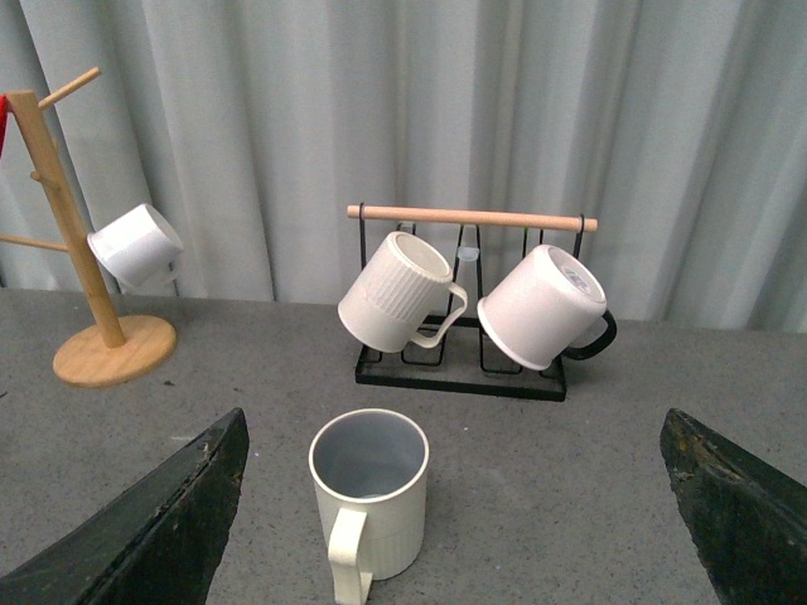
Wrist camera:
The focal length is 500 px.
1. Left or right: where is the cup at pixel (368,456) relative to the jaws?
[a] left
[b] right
a
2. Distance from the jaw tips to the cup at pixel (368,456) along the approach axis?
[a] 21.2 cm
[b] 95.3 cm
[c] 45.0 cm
a
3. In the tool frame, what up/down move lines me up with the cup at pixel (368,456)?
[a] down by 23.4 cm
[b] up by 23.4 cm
a
